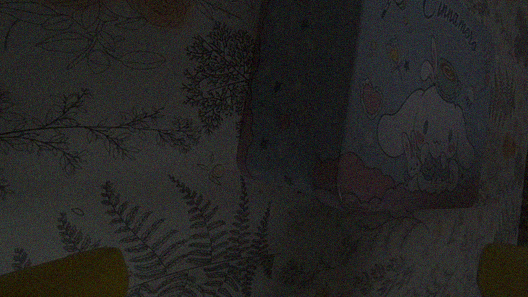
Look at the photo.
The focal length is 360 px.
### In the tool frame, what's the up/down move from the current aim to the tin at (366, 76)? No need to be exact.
In end-effector coordinates, the vertical delta from the gripper's pointing axis to the tin at (366, 76) is 25 mm up.

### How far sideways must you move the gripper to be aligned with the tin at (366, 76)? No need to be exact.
Lining my fingers up with the tin at (366, 76) takes a sideways move of 29 mm to the right.

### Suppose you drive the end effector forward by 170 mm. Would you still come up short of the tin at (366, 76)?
No

